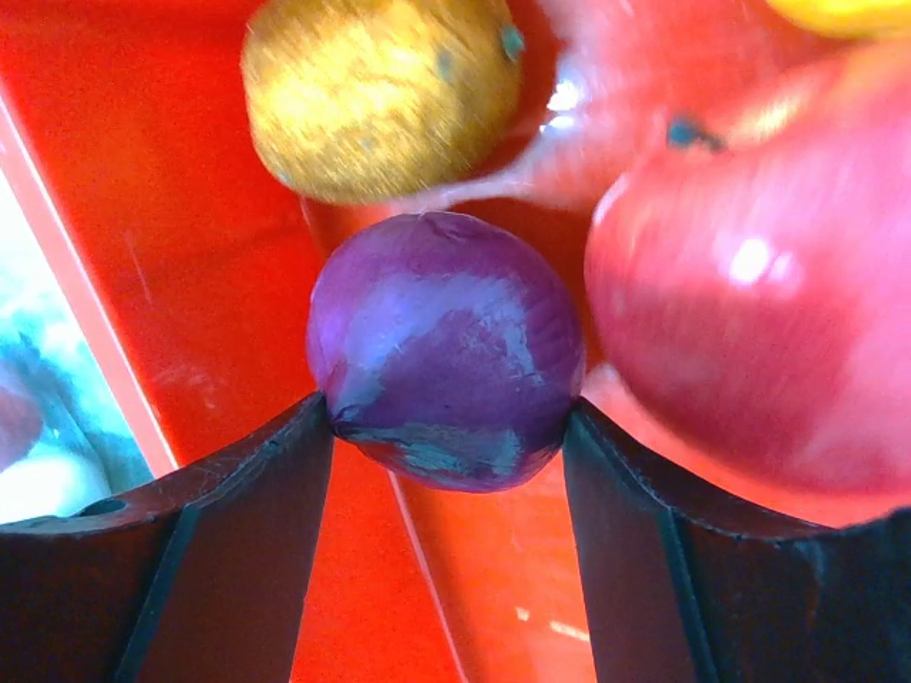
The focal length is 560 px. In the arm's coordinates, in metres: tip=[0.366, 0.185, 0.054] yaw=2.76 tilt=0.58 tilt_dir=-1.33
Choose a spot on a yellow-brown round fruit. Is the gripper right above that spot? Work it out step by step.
Yellow-brown round fruit: pixel (380, 98)
Where the gripper would land: (446, 408)
Offset right in the image ≈ -0.010 m
Offset up in the image ≈ 0.076 m
Image right, in the arm's axes = (cos(yaw), sin(yaw)) = (cos(2.76), sin(2.76)) = (-0.928, 0.372)
Image up, in the arm's axes = (-sin(yaw), cos(yaw)) = (-0.372, -0.928)
Move = offset right × image right + offset up × image up = -0.010 × (-0.928, 0.372) + 0.076 × (-0.372, -0.928) = (-0.019, -0.074) m
Goal = tip + move = (0.366, 0.185) + (-0.019, -0.074) = (0.347, 0.111) m
Distance to move = √((-0.019)² + (-0.074)²) = 0.076 m
Lined up (within 0.02 m)? 0.076 ≥ 0.02, so no
